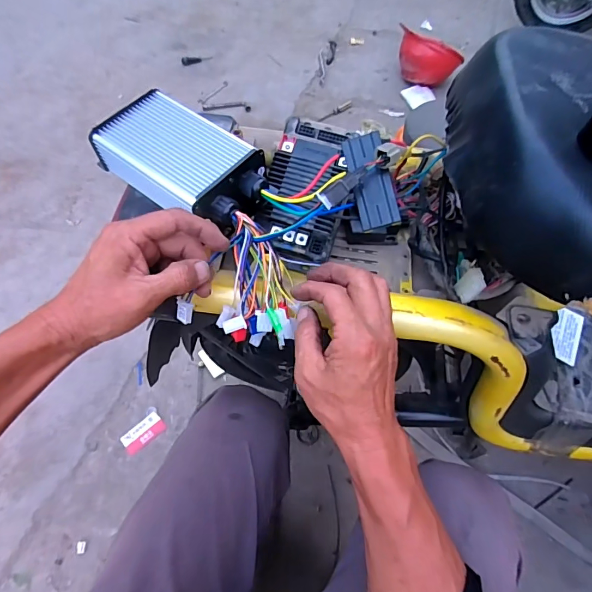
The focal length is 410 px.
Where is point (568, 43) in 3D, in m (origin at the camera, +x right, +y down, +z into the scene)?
(0.237, -0.219, 0.356)

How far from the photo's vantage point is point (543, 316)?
0.418 m

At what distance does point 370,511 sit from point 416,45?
1.474 metres

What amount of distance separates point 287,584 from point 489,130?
2.687ft

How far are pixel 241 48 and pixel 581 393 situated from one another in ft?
5.288

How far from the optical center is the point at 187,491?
443mm

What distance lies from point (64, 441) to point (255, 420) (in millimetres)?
618

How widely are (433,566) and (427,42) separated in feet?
4.843

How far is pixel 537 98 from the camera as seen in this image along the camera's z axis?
29.9cm

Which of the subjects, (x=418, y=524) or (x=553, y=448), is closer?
(x=418, y=524)

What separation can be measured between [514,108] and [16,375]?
1.344ft

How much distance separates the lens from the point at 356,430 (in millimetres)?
318

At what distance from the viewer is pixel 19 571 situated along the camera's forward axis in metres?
0.761

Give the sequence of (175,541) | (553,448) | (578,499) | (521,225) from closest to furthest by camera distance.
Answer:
(521,225) → (175,541) → (553,448) → (578,499)

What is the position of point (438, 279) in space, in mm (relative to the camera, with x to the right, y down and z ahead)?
(148, -17, 424)

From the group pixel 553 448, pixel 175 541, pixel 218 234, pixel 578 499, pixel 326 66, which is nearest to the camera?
pixel 218 234

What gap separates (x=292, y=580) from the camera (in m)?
0.761

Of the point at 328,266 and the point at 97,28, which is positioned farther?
the point at 97,28

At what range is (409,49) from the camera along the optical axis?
136.4 centimetres

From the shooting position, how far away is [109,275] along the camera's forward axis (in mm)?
309

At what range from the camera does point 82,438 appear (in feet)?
2.895

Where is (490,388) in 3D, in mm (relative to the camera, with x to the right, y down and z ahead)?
(230, 110, 484)
